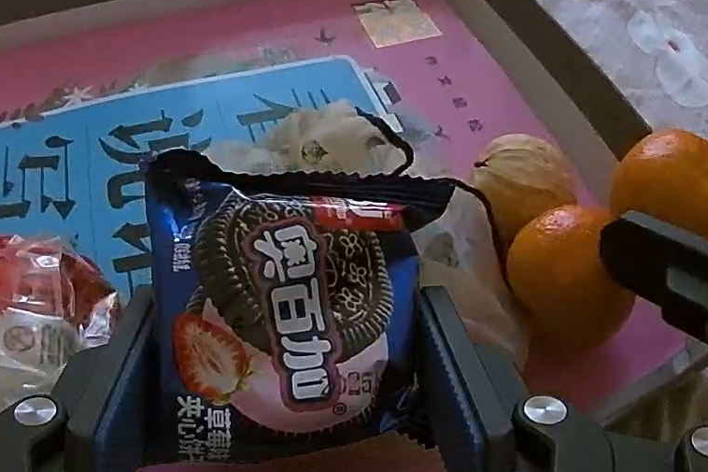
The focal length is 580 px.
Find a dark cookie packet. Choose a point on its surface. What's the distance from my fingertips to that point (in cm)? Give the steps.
Where the fingertips would meet: pixel (295, 301), depth: about 13.1 cm
Dark cookie packet: pixel (287, 283), depth: about 10.6 cm
Ahead = object depth - fingertip depth = 10.6 - 13.1 = -2.5 cm
Right of the fingertips: about -0.2 cm
Down from the fingertips: about -1.0 cm
Total distance = sqrt(ahead^2 + right^2 + down^2) = sqrt((-2.5)^2 + (-0.2)^2 + (-1.0)^2) = 2.7 cm
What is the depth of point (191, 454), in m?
0.093
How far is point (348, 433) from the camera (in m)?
0.098
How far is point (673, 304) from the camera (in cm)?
9.8
